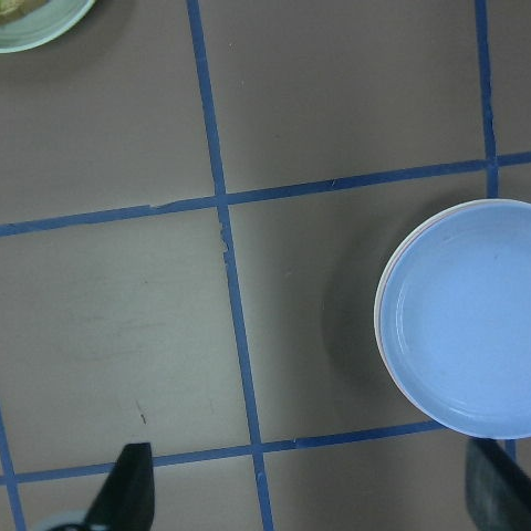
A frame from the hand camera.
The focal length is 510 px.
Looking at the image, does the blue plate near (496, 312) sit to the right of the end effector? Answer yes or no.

Yes

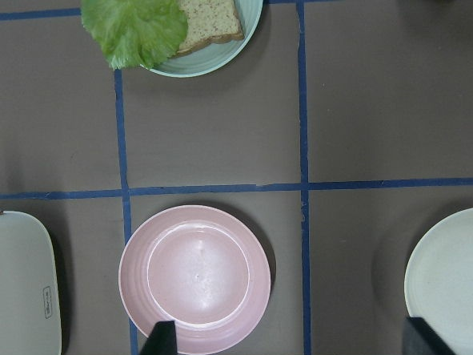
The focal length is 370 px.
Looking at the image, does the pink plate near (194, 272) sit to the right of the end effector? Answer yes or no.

No

